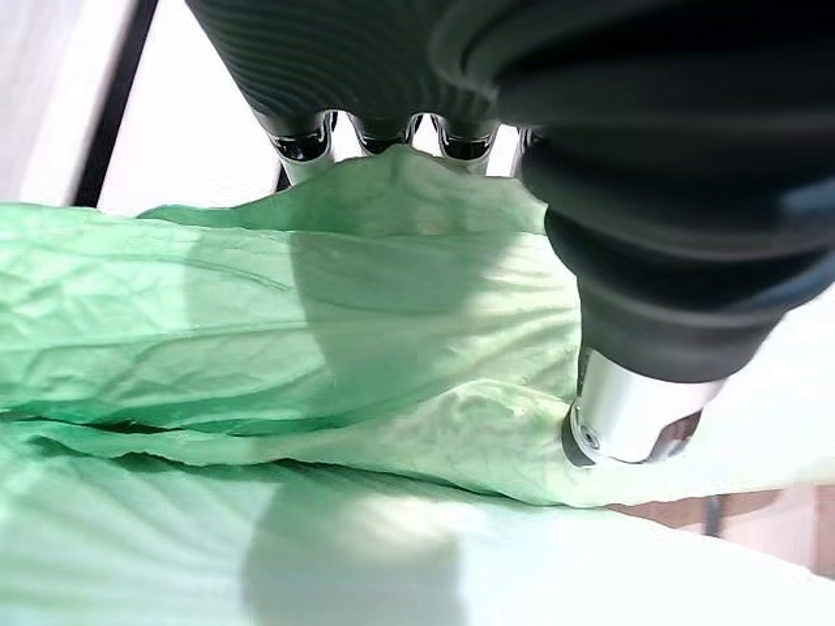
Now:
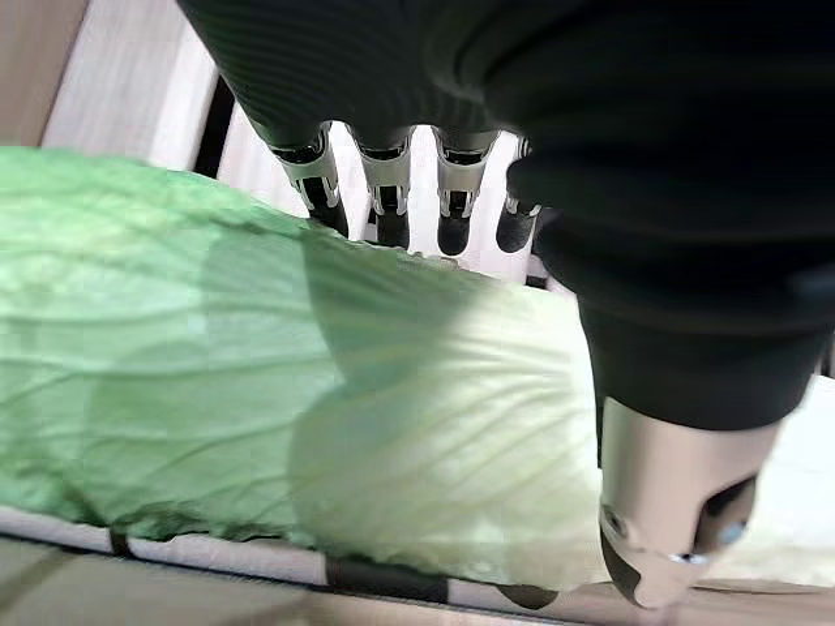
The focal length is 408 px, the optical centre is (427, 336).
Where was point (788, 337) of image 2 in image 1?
on the gripper
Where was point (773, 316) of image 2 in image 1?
on the gripper
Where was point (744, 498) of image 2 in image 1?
on the gripper
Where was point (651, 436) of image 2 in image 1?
on the gripper
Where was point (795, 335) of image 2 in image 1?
on the gripper
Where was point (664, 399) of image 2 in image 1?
on the gripper
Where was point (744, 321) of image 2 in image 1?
on the gripper
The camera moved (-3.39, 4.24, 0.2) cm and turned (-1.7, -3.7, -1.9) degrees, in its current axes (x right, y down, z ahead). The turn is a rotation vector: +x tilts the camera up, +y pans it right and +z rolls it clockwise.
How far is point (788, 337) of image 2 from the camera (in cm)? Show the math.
Same point in image 1: it moves with the camera, so can't triangulate
Estimated depth ≈ 5.6 cm
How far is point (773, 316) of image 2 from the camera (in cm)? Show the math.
Same point in image 1: it moves with the camera, so can't triangulate
Estimated depth ≈ 5.2 cm
